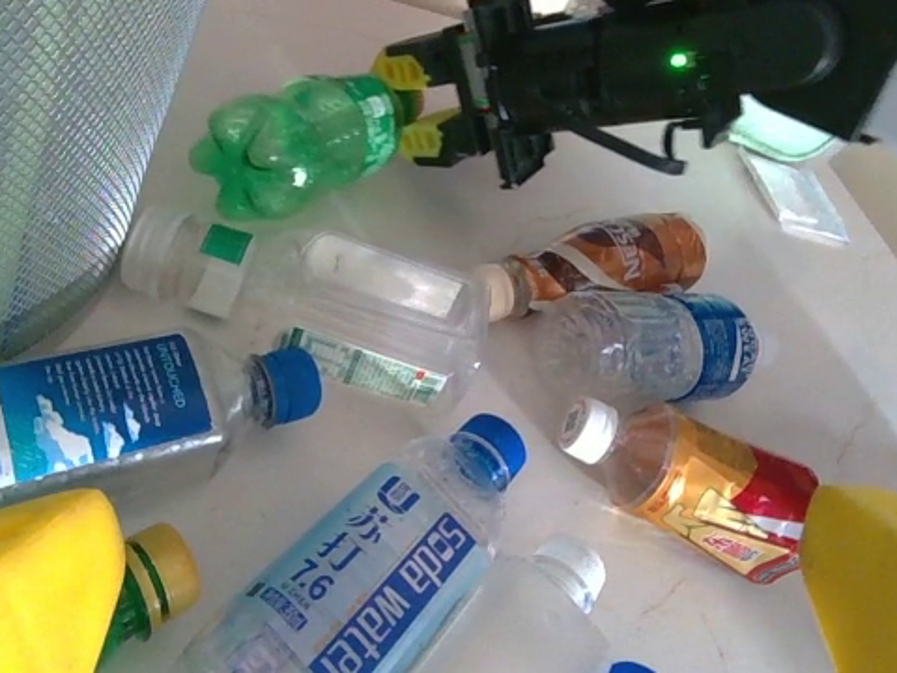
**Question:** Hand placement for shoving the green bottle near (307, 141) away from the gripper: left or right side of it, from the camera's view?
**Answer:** Right.

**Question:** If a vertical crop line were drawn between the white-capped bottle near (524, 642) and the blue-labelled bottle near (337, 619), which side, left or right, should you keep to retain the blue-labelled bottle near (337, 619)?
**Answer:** Left.

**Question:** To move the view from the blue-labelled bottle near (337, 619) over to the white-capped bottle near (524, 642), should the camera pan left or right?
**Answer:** Right.

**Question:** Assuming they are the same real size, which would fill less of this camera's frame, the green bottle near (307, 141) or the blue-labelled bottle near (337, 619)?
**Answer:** The green bottle.

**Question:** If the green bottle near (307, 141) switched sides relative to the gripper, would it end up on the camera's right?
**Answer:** Yes.

